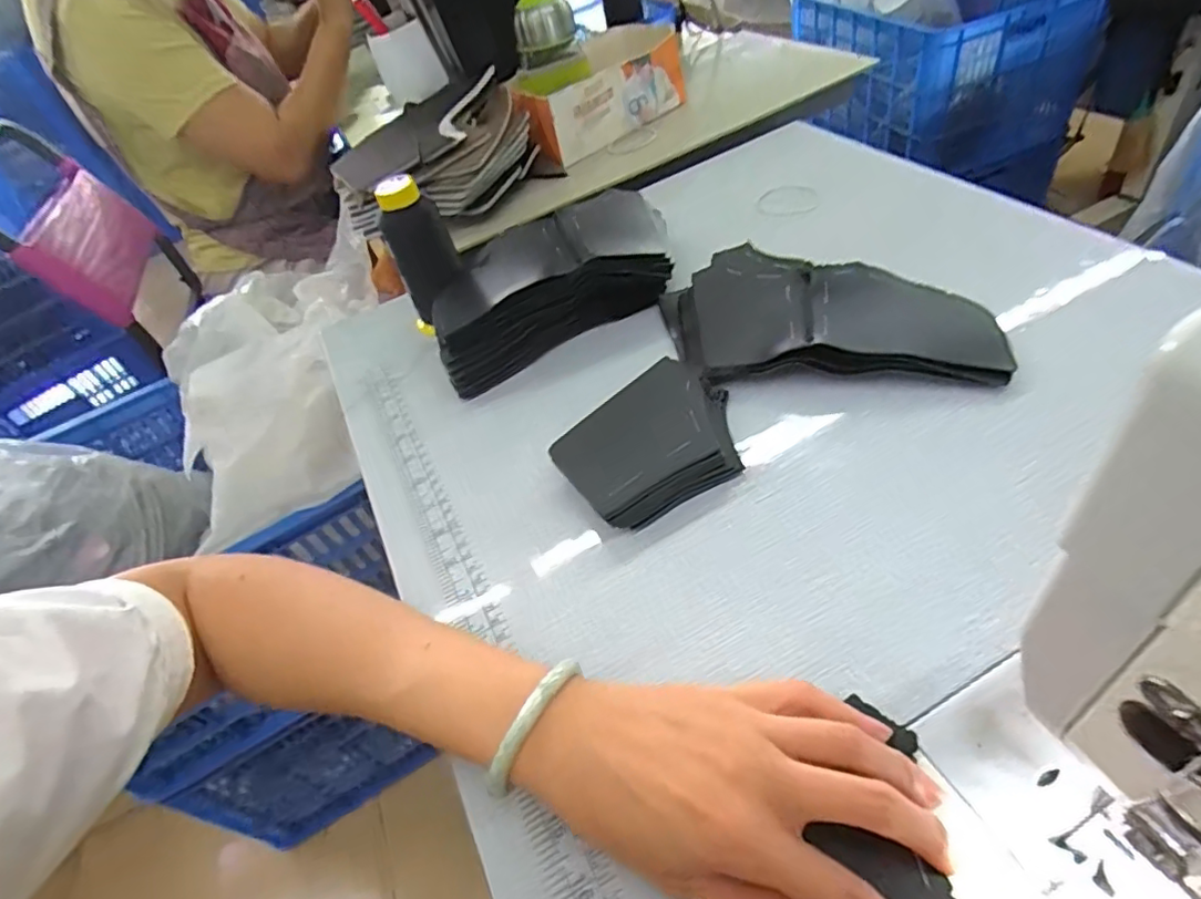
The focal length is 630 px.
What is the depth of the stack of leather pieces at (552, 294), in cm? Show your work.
Endpoints: (437, 341), (665, 223)
Real size ≈ 20.8 cm
Size in pixels = sqrt((665 - 437)^2 + (341 - 223)^2) = 257 px
Depth = focal length * real size / size in pixels = 630 * 20.8 / 257 = 51.0 cm
